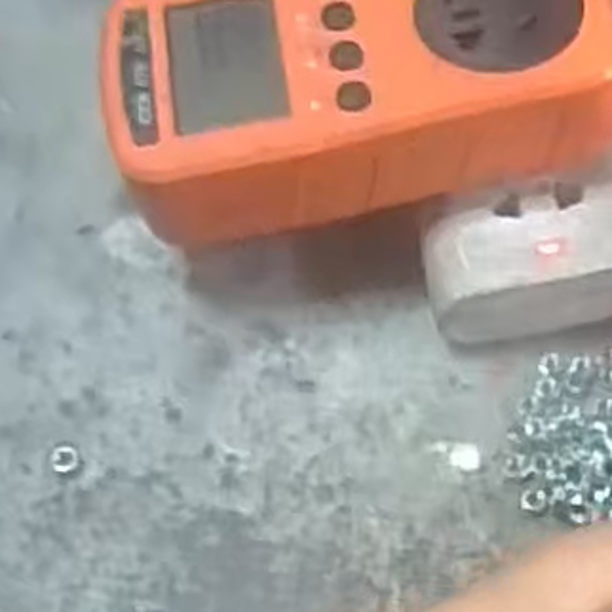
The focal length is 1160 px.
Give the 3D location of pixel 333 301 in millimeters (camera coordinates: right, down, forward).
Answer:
(8, -1, 330)

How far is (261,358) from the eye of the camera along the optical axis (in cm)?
32.0

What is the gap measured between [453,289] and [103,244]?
0.349ft

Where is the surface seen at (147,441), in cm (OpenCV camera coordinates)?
(-4.1, 3.6, 30.8)

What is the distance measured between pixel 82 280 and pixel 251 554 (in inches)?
3.86

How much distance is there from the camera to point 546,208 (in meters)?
0.308

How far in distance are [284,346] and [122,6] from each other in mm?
98

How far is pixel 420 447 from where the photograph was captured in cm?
30.2

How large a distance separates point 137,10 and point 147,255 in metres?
0.067

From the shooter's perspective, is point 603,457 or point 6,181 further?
point 6,181

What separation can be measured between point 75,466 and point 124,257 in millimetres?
67

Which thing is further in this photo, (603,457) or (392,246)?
(392,246)

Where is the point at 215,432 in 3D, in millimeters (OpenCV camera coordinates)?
(-23, 33, 308)

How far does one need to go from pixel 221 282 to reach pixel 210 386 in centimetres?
3.3

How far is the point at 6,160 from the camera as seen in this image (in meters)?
0.364

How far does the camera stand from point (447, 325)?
1.012 ft

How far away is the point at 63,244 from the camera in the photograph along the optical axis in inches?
13.68

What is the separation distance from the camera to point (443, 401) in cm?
31.0

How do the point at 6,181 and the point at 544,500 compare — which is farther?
the point at 6,181

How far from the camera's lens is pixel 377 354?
1.046ft

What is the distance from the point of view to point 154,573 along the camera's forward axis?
0.287m
